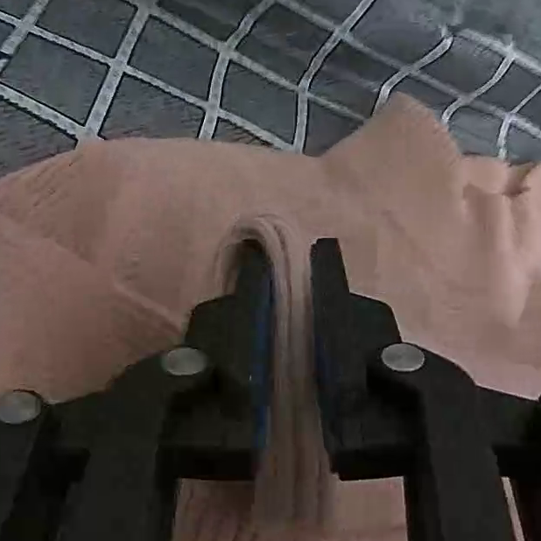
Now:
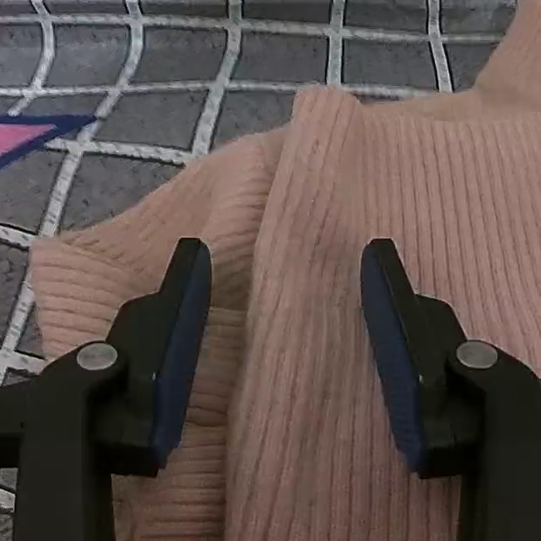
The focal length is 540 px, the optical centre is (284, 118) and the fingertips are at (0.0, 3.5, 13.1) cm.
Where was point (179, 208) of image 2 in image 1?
[76, 187]
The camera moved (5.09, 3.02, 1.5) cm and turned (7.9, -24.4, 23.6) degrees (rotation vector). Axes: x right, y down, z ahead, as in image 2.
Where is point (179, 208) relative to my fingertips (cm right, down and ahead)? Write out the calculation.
In image 1: (76, 187)
Lens distortion: noticeable, but triangulation still works here
With the camera's turn undone = (76, 187) rotated by (-7.9, 24.4, -23.6) degrees = (365, 288)
Parallax in x = 365 − 179 = 186 px
Pixels from centre = 365 − 284 = 81 px
Depth = (focal length × move right − pixels from centre × move ahead) ÷ parallax = (540 × 5.09 − 81 × 1.5) ÷ 186 = (2748.6 − 121.5) ÷ 186 = 2627.1 ÷ 186 = 14.1 cm
Right of the camera = (x − centre x) × depth ÷ focal length = (179 − 284) × 14.1 ÷ 540 = -2.7 cm
Down from the camera = (y − centre y) × depth ÷ focal length = (208 − 118) × 14.1 ÷ 540 = 2.4 cm
Offset = (right, down, depth) − fingertips = (-2.7, 2.4, 14.1) − (0.0, 3.5, 13.1) = (-2.7, -1.1, 1.0) cm
Is that point where the fingertips would close? maybe
